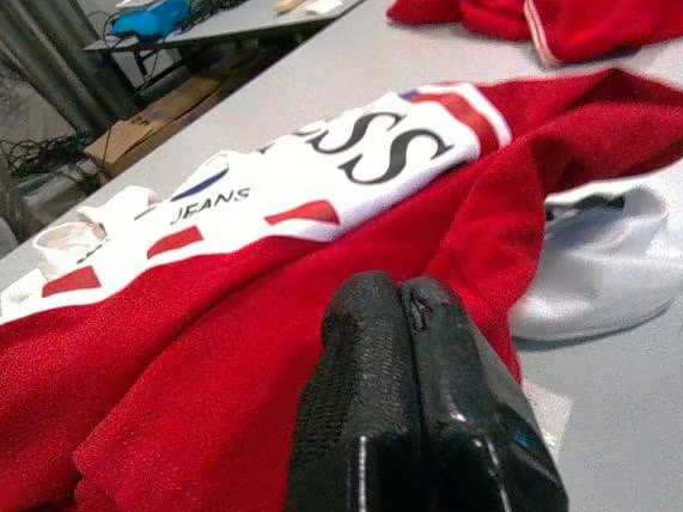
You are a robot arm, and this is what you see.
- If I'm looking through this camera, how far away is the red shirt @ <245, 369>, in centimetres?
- 12.7 cm
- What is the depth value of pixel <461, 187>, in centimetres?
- 15.7 cm
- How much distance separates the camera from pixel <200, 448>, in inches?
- 4.5 in
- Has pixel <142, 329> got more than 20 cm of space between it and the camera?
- no
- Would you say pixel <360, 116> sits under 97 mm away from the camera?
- no
